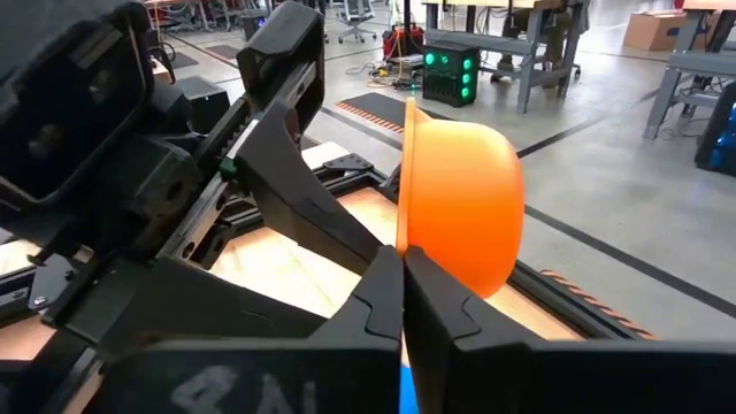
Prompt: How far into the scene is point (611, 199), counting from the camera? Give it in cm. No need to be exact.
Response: Around 201 cm

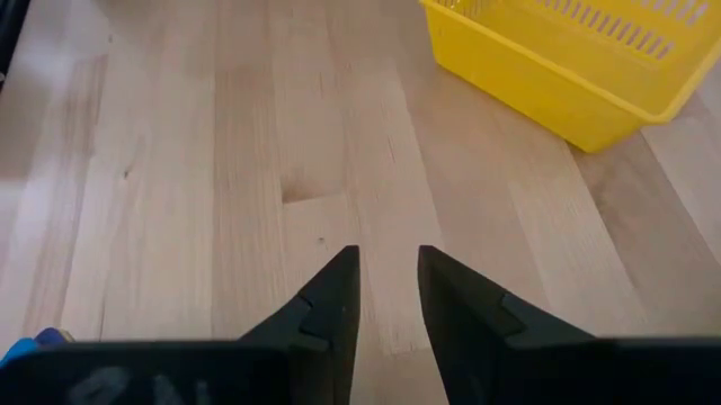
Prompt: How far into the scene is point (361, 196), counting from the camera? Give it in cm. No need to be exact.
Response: Around 23 cm

